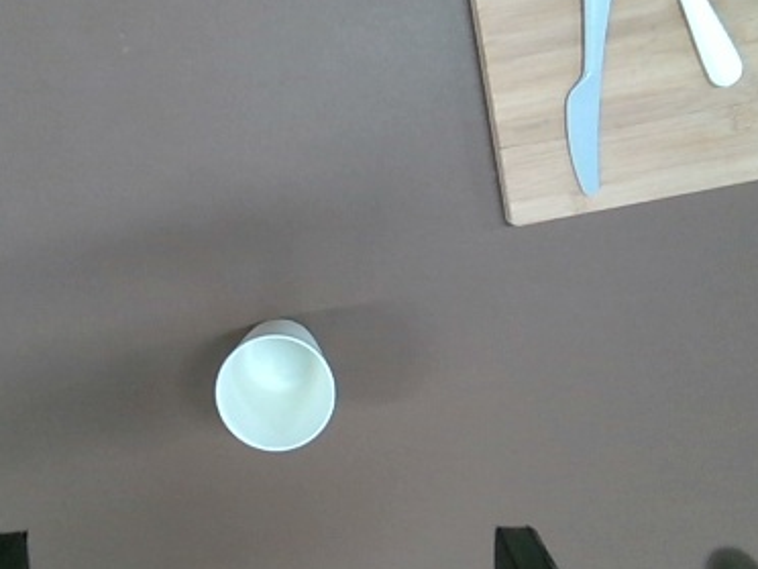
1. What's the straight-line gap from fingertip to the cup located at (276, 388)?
41.0 cm
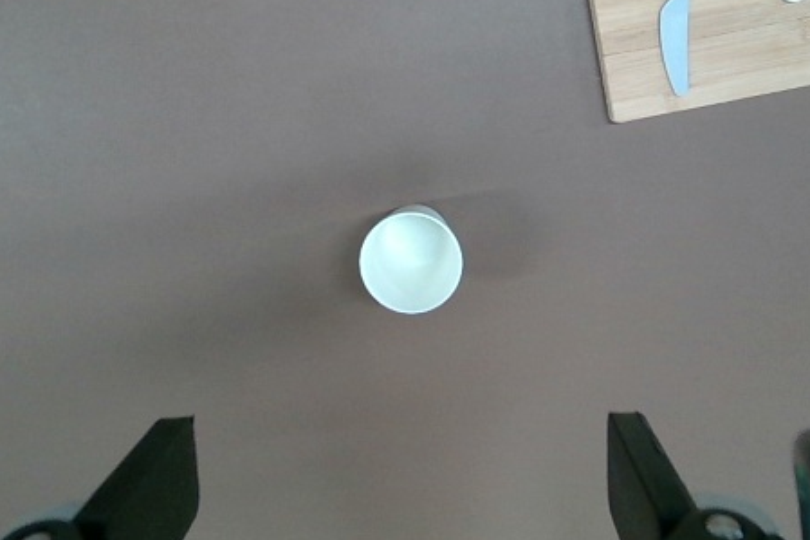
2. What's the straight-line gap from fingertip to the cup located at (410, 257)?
42.4 cm
